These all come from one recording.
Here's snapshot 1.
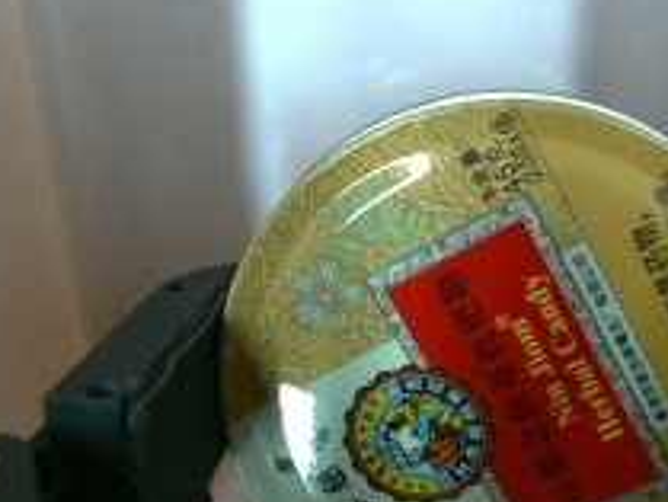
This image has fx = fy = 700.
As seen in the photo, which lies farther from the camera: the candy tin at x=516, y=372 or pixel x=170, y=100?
pixel x=170, y=100
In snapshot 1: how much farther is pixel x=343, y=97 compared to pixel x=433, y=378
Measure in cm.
5.3
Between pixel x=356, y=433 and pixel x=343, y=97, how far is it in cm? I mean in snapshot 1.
6.8
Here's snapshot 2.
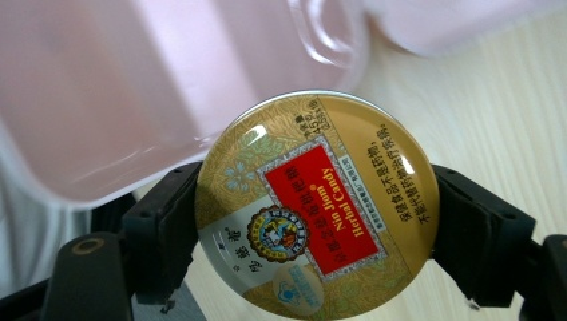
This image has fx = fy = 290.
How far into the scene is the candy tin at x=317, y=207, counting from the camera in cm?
7.1
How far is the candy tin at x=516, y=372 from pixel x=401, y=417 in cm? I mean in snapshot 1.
1.3
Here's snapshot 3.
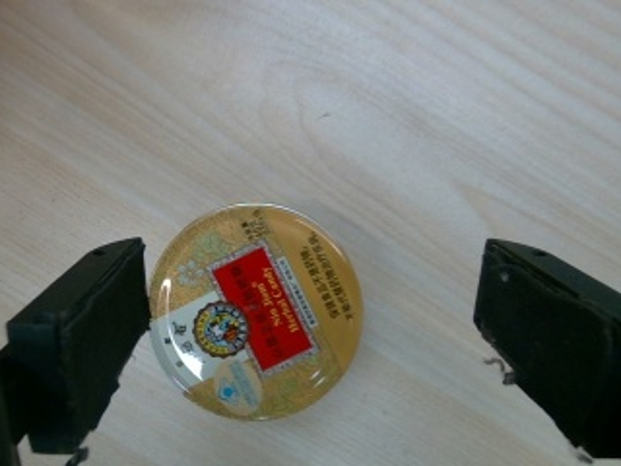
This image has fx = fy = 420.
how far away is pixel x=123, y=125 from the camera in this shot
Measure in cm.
15.0
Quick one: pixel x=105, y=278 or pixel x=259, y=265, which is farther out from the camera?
pixel x=259, y=265
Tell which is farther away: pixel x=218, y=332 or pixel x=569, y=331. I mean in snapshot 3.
pixel x=218, y=332
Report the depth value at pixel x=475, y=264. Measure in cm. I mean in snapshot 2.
6.5
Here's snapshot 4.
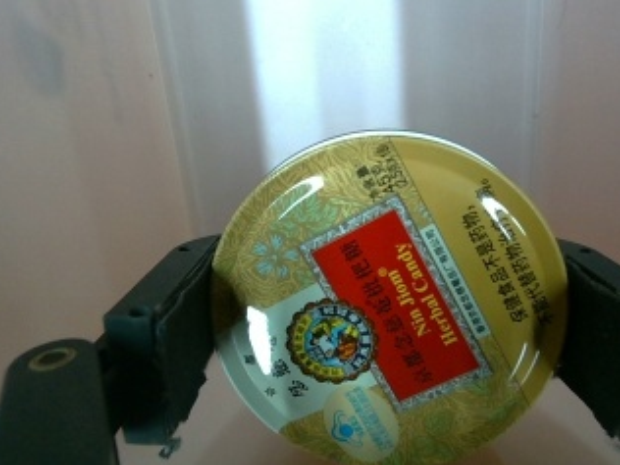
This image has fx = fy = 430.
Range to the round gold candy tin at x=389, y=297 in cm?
7.0
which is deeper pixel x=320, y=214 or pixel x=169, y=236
pixel x=169, y=236
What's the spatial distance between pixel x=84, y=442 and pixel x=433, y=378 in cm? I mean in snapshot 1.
3.3
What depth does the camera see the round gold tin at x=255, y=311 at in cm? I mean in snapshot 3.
13.3
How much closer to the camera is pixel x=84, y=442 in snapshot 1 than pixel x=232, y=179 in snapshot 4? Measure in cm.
11.2
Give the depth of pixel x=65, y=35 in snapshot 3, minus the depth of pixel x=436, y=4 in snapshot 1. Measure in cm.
3.0
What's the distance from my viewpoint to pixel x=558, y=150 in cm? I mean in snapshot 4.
16.2
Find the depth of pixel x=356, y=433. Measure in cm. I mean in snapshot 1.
7.3
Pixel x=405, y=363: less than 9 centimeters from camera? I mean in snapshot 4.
yes
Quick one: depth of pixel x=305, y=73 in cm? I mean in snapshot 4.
16.5
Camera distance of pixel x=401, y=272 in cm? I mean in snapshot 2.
7.4
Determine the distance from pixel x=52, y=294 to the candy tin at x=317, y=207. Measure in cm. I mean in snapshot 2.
5.3
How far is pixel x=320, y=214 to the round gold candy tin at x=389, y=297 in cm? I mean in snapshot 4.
1.8
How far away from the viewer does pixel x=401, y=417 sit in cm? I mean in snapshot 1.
7.2
